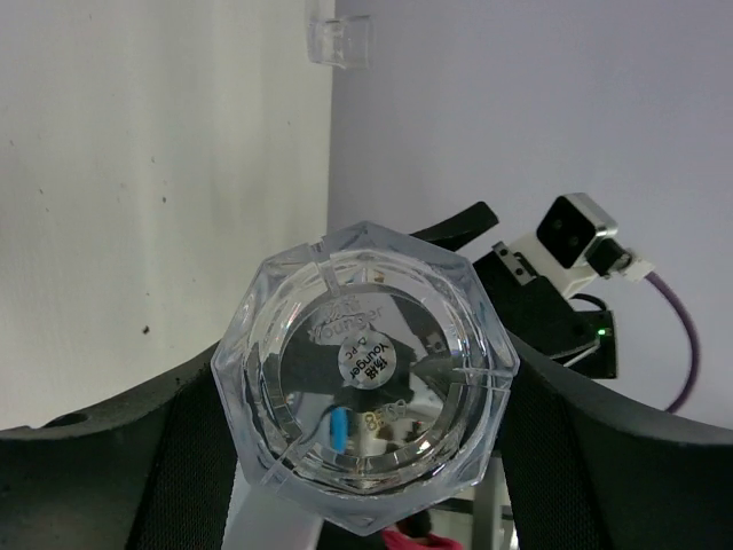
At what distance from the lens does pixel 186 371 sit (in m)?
0.103

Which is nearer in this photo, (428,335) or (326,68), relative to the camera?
(428,335)

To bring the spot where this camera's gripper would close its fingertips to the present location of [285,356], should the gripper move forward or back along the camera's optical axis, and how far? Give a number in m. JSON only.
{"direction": "back", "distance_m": 0.043}

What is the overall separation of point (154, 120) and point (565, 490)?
27.4 centimetres

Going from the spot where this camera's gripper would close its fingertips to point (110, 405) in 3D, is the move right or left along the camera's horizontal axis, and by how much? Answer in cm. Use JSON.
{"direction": "left", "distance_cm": 4.8}

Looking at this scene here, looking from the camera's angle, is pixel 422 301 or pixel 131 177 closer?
pixel 422 301

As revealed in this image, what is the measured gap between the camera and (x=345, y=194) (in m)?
0.784

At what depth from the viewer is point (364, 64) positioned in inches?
21.47

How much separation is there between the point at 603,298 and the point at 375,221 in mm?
420

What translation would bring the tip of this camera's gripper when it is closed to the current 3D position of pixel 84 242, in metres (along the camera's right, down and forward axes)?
(-0.138, -0.035, 0.065)

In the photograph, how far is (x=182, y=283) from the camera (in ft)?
1.032

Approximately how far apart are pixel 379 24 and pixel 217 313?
541 millimetres

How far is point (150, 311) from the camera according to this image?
0.277 m

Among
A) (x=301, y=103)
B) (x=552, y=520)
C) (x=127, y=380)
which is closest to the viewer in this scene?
(x=552, y=520)

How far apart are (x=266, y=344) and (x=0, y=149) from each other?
145 mm

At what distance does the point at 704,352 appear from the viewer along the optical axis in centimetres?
80.8

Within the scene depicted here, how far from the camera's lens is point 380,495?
9.9 centimetres

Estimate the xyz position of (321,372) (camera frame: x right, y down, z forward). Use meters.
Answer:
(-0.012, 0.023, 0.107)

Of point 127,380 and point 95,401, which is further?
point 127,380

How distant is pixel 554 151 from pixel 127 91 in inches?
25.80

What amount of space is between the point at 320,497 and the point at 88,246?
0.608 ft

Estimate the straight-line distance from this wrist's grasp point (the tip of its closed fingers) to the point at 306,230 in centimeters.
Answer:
53.0

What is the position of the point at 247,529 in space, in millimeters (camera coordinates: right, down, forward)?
(-144, 291, 512)

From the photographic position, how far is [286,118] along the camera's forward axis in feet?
1.669

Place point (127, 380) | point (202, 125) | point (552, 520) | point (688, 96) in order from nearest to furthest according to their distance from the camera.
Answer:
point (552, 520)
point (127, 380)
point (202, 125)
point (688, 96)

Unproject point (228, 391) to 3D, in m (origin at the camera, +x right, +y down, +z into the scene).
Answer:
(-0.032, 0.026, 0.101)

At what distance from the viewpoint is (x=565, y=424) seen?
0.270 feet
